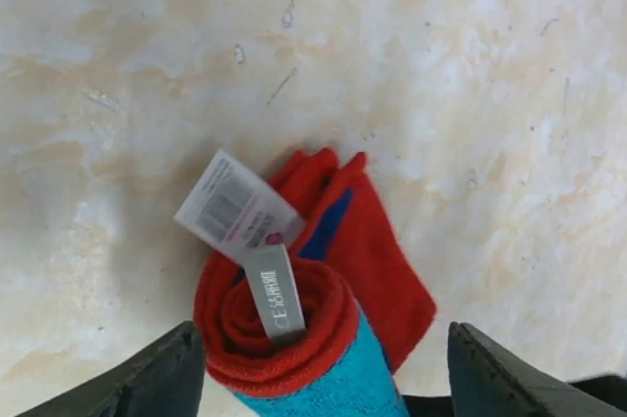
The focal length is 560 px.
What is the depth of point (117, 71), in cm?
17.0
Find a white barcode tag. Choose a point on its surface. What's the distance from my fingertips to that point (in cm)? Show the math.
Where the fingertips would meet: pixel (324, 337), depth ~ 14.9 cm
White barcode tag: pixel (237, 214), depth ~ 20.6 cm
Forward = object depth - fingertip depth = 20.6 - 14.9 = 5.7 cm
Right of the fingertips ~ -3.2 cm
Down from the fingertips ~ -3.8 cm
Total distance = sqrt(forward**2 + right**2 + down**2) = sqrt(5.7**2 + (-3.2)**2 + (-3.8)**2) = 7.6 cm
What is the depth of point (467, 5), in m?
0.266
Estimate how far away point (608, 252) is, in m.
0.497
